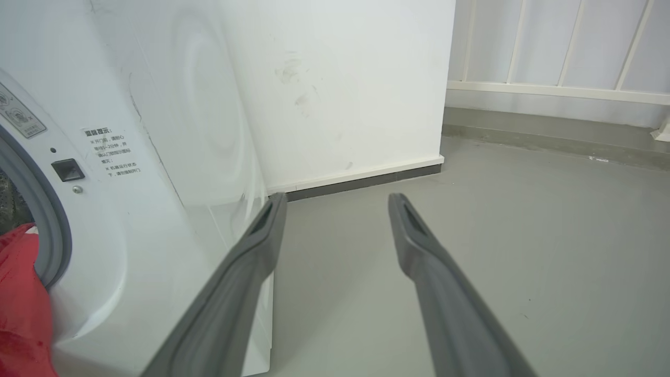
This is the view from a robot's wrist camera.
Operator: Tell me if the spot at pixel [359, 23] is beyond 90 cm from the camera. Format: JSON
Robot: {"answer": false}
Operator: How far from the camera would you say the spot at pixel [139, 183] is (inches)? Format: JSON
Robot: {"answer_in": 9.9}
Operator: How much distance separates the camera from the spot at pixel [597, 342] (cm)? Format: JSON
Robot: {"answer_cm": 48.0}
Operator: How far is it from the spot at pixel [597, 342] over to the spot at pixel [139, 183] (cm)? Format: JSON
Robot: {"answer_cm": 81.8}
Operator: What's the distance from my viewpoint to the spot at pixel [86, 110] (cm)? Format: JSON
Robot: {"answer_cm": 21.2}
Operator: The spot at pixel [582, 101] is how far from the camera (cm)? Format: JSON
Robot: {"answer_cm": 121.5}
